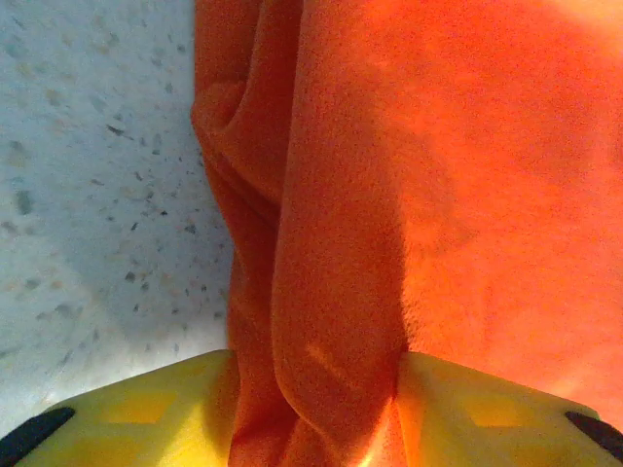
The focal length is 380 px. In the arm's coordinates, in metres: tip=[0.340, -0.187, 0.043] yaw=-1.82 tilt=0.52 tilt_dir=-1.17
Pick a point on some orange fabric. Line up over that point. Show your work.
Orange fabric: at (414, 158)
Going straight down, the gripper lands at: (316, 372)
Gap right in the image ≈ 0.034 m
Gap up in the image ≈ 0.052 m
Image right, in the arm's axes = (cos(yaw), sin(yaw)) = (cos(-1.82), sin(-1.82)) = (-0.247, -0.969)
Image up, in the arm's axes = (-sin(yaw), cos(yaw)) = (0.969, -0.247)
Move = gap right × image right + gap up × image up = 0.034 × (-0.247, -0.969) + 0.052 × (0.969, -0.247) = (0.042, -0.046) m
Target = tip + move = (0.340, -0.187) + (0.042, -0.046) = (0.382, -0.233) m
Length of the move = √(0.042² + (-0.046)²) = 0.062 m
Lined up before the move (within 0.02 m)? 0.062 ≥ 0.02, so no
